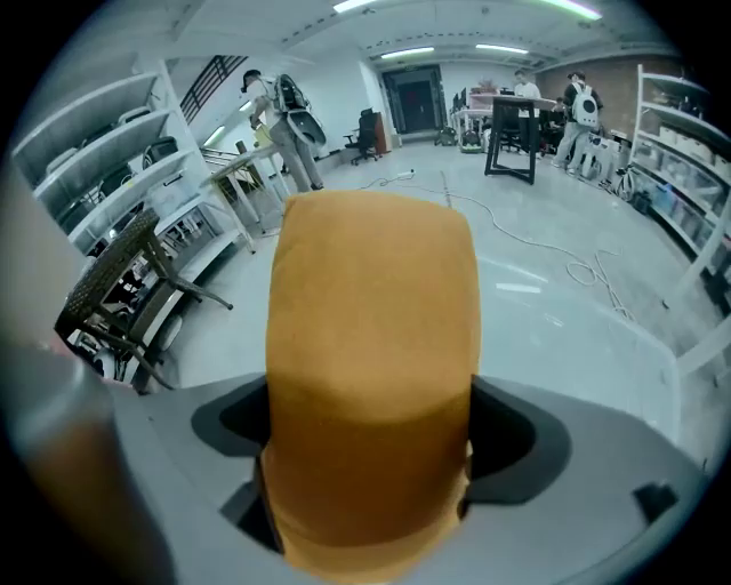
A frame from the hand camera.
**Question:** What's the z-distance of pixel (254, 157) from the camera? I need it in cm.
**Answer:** Looks like 126.6cm.

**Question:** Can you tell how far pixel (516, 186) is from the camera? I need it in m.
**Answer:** I'd say 1.063m.

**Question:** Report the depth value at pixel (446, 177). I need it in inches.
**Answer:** Pixel (446, 177) sits about 55.8in away.

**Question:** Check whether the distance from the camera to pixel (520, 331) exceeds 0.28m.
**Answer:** Yep.

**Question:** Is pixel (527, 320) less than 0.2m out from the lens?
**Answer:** Nope.

